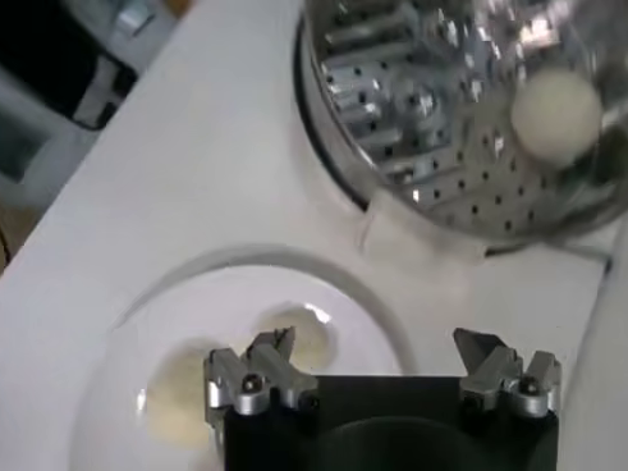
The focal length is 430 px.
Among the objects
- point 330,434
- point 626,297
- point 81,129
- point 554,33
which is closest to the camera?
point 330,434

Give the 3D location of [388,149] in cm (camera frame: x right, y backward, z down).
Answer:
(5.8, -32.5, -6.7)

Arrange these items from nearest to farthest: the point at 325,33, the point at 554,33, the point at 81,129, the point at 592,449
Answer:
the point at 325,33 < the point at 554,33 < the point at 592,449 < the point at 81,129

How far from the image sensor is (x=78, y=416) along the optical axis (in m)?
0.374

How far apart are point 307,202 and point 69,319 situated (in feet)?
0.824

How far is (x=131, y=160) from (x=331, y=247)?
0.221 m

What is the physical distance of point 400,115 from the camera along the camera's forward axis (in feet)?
1.090

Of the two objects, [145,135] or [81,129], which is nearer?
[145,135]

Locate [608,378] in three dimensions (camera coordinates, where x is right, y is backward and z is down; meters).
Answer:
(0.312, -0.417, 0.152)

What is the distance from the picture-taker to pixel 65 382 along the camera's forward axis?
405 mm

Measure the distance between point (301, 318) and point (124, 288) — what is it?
0.171 metres

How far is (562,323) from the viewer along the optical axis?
1.505 feet

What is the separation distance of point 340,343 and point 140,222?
234 mm

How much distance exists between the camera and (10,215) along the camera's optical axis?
37.48 inches

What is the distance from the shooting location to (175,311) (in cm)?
40.6

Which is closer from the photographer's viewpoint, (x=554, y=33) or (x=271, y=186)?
(x=554, y=33)

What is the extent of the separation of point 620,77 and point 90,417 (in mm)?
539

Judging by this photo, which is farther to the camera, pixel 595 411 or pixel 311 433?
pixel 595 411

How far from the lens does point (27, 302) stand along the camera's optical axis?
41.2cm

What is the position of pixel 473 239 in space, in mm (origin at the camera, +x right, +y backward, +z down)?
(102, -261, 3)

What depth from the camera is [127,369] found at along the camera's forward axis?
394 mm

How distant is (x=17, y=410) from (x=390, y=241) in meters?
0.366

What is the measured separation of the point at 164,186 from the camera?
446 millimetres
